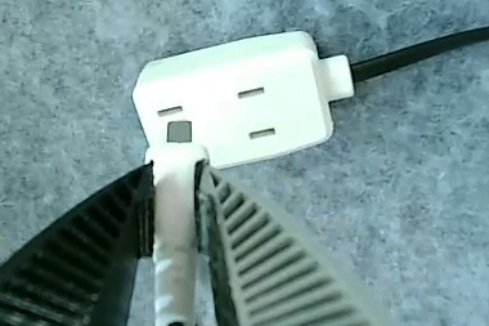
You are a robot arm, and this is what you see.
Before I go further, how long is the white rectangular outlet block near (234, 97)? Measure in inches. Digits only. 2.2
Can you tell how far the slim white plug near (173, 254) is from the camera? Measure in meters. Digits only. 0.130
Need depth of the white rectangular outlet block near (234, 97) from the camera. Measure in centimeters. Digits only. 15.0
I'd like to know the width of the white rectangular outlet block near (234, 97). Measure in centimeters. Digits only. 3.3
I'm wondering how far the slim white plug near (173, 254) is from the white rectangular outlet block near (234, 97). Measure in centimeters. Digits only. 4.3
